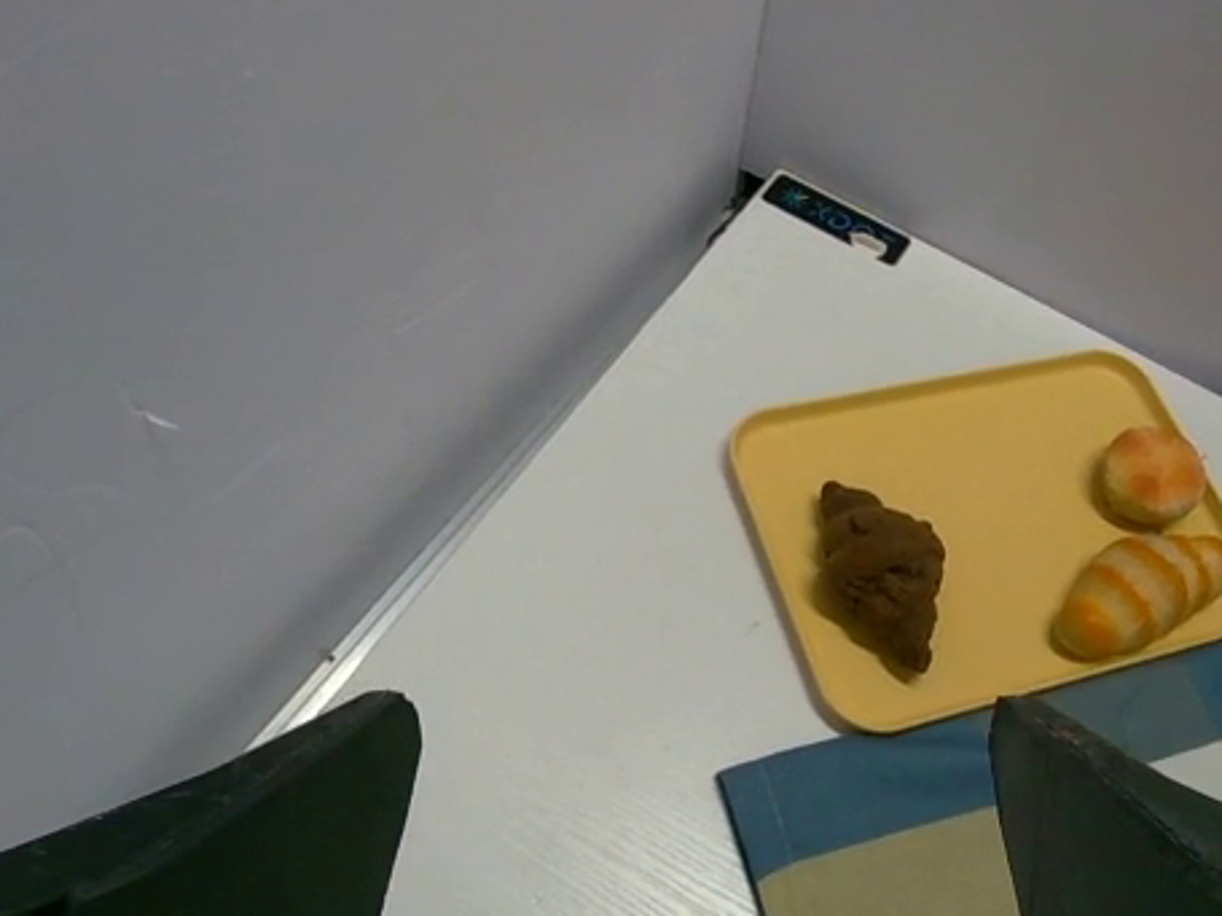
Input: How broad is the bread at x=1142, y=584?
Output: roughly 6.1 cm
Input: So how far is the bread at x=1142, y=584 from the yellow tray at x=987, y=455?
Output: Approximately 13.3 cm.
